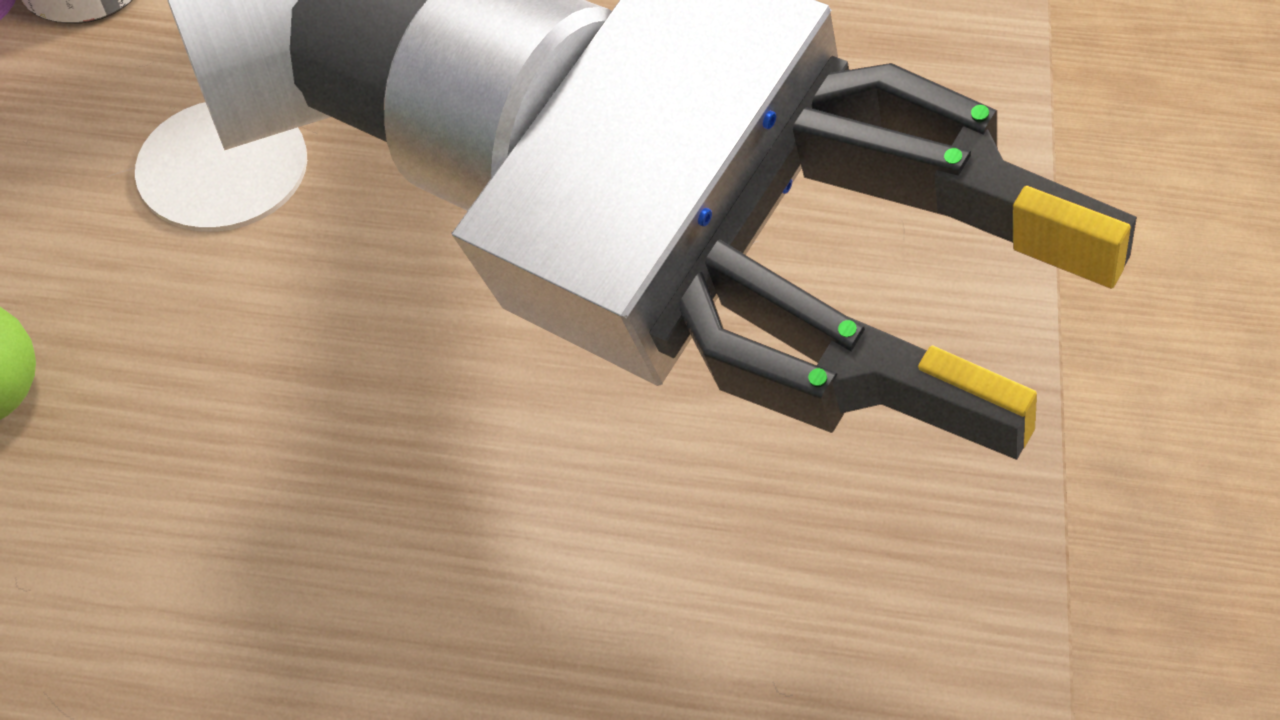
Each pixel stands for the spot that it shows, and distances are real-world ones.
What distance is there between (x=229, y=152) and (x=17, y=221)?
11.4 centimetres

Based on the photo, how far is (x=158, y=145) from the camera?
738 mm

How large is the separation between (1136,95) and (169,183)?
1.407 meters

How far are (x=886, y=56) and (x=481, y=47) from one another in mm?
452

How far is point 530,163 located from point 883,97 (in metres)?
0.099

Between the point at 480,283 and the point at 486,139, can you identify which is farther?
the point at 480,283

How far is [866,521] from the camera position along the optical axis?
626 mm

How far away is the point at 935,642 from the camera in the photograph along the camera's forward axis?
0.595 metres

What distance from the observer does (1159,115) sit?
176.0 centimetres

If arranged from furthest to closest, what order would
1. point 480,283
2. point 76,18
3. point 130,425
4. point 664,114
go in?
1. point 76,18
2. point 480,283
3. point 130,425
4. point 664,114

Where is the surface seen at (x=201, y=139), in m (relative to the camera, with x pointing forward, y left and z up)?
(0.740, 0.238, 0.120)

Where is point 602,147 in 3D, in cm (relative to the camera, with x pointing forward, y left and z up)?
(37.5, 1.0, 5.8)

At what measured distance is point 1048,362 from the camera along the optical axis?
67.4cm

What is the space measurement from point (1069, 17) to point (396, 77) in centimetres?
164.6

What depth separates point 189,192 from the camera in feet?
2.364

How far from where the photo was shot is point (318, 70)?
42.2 cm

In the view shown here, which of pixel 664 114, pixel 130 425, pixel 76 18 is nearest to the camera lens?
pixel 664 114

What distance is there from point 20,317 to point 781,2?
1.531ft

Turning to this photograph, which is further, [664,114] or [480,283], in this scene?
[480,283]

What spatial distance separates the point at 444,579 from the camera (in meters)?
0.608

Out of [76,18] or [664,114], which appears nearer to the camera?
[664,114]

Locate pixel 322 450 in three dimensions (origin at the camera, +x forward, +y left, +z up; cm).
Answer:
(64.3, 15.0, -4.3)

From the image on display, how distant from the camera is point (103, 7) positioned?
0.785m
